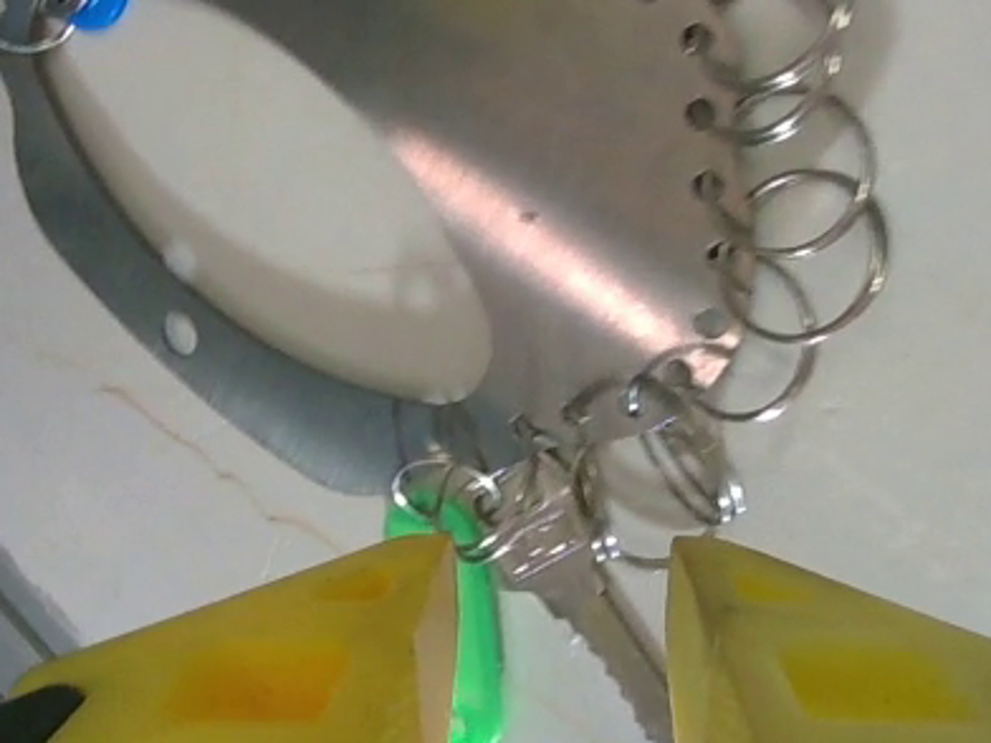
On the horizontal interval spanning the centers of the blue key near (x=104, y=6) and the small silver key near (x=592, y=630), which end, right or left, is the blue key near (x=104, y=6) at? left
When handing tools across in bottom-to-top image order, which of the blue key near (x=104, y=6) or the small silver key near (x=592, y=630) passes over first? the small silver key
If the picture were gradually cropped from its left side, which of the small silver key near (x=592, y=630) or the blue key near (x=104, y=6) would survive longer? the small silver key
